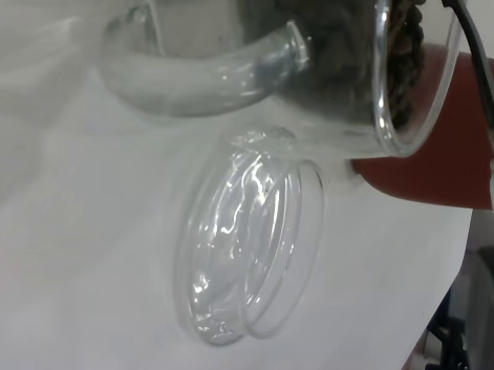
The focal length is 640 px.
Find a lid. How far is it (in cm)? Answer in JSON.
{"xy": [252, 237], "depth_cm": 28.8}
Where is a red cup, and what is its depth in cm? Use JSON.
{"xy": [448, 172], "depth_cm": 34.5}
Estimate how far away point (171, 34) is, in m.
0.203
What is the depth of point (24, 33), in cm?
15.3
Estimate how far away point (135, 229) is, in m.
0.210
